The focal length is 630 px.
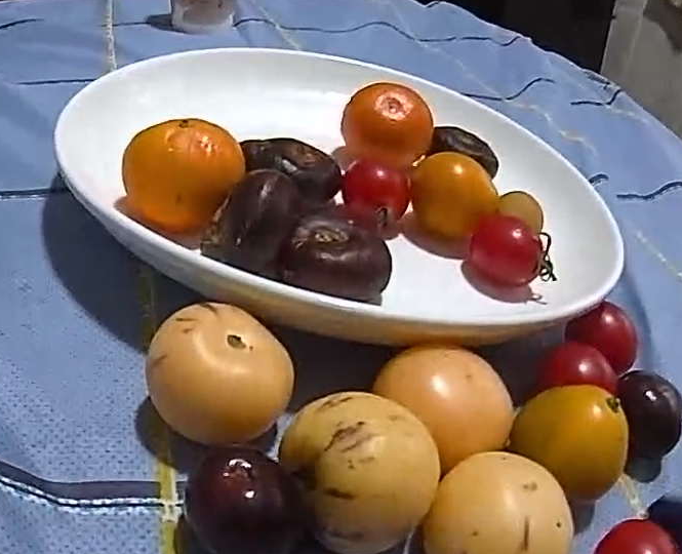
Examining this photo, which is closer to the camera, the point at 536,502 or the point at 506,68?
the point at 536,502

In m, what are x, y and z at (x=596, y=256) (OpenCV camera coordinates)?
(0.114, -0.014, 0.266)

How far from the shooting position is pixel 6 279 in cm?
21.5

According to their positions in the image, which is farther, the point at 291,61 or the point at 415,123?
the point at 291,61

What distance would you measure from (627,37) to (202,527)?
1.971m

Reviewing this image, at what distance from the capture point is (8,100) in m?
0.350

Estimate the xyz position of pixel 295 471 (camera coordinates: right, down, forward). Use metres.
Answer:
(-0.010, 0.046, 0.146)

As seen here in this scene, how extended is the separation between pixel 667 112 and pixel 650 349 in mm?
1668

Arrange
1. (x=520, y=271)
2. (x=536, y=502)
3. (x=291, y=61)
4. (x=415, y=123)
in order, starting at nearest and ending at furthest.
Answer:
(x=536, y=502) < (x=520, y=271) < (x=415, y=123) < (x=291, y=61)

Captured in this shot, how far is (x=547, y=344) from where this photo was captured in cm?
24.6

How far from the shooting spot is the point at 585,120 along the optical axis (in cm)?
52.6

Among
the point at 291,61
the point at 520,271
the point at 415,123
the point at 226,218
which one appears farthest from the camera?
the point at 291,61

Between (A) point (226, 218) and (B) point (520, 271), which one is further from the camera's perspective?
(B) point (520, 271)

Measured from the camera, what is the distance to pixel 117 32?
0.500 meters

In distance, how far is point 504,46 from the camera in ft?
2.186

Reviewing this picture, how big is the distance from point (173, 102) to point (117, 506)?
23.3 cm

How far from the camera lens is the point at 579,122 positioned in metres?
0.515

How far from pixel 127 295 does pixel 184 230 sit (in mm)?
32

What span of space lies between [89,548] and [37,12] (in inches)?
21.96

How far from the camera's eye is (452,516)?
145 millimetres

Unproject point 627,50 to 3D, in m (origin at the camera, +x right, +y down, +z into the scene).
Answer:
(0.877, -0.715, 1.690)

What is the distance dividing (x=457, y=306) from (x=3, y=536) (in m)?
0.179

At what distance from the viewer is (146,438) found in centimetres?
17.1
